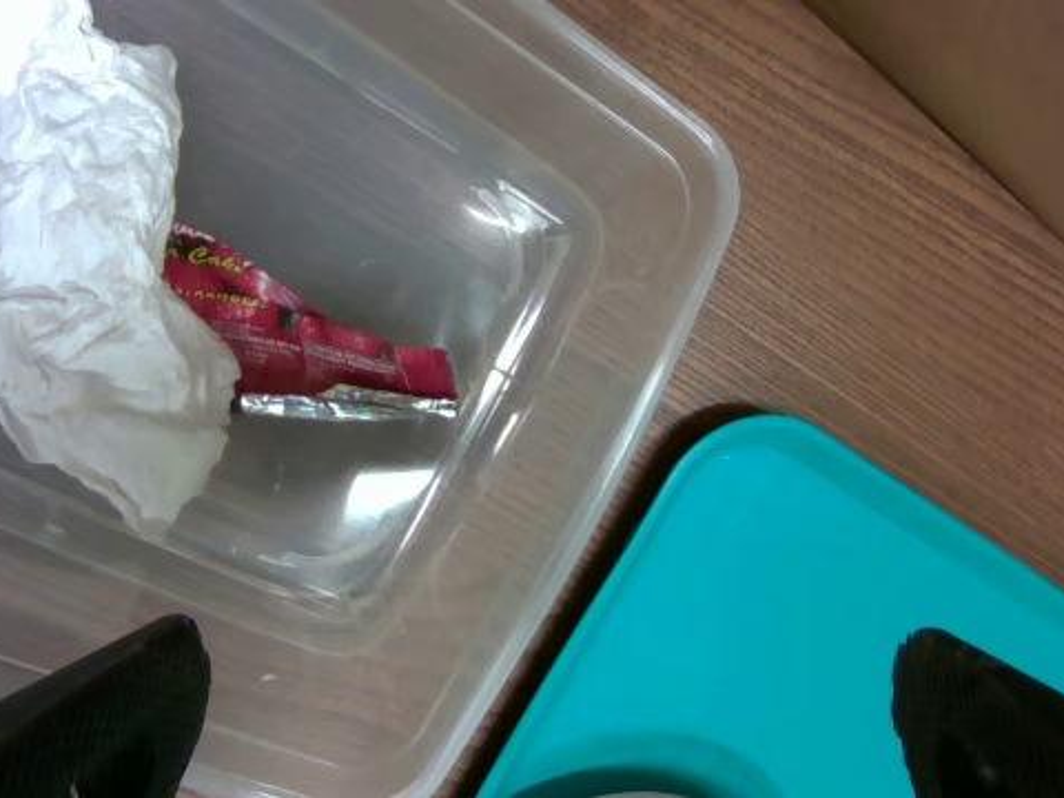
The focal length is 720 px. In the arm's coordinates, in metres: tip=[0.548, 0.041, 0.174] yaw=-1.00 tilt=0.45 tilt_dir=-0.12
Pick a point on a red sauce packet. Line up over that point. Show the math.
Red sauce packet: pixel (322, 373)
Where the gripper would land: (409, 440)
Offset right in the picture ≈ -0.029 m
Offset up in the picture ≈ 0.027 m
Picture right, in the arm's axes = (cos(yaw), sin(yaw)) = (cos(-1.00), sin(-1.00)) = (0.540, -0.841)
Picture up, in the arm's axes = (-sin(yaw), cos(yaw)) = (0.841, 0.540)
Move = offset right * picture right + offset up * picture up = -0.029 * (0.540, -0.841) + 0.027 * (0.841, 0.540) = (0.007, 0.039) m
Goal = tip + move = (0.548, 0.041) + (0.007, 0.039) = (0.555, 0.080) m
Length of the move = sqrt(0.007^2 + 0.039^2) = 0.040 m
Lined up already (within 0.02 m)? 0.040 >= 0.02, so no
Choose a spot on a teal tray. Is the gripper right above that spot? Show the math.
Teal tray: pixel (717, 690)
Where the gripper would land: (409, 440)
Offset right in the picture ≈ 0.130 m
Offset up in the picture ≈ -0.116 m
Picture right, in the arm's axes = (cos(yaw), sin(yaw)) = (cos(-1.00), sin(-1.00)) = (0.540, -0.841)
Picture up, in the arm's axes = (-sin(yaw), cos(yaw)) = (0.841, 0.540)
Move = offset right * picture right + offset up * picture up = 0.130 * (0.540, -0.841) + (-0.116) * (0.841, 0.540) = (-0.027, -0.172) m
Goal = tip + move = (0.548, 0.041) + (-0.027, -0.172) = (0.521, -0.131) m
Length of the move = sqrt((-0.027)^2 + (-0.172)^2) = 0.174 m
Lined up (within 0.02 m)? 0.174 >= 0.02, so no
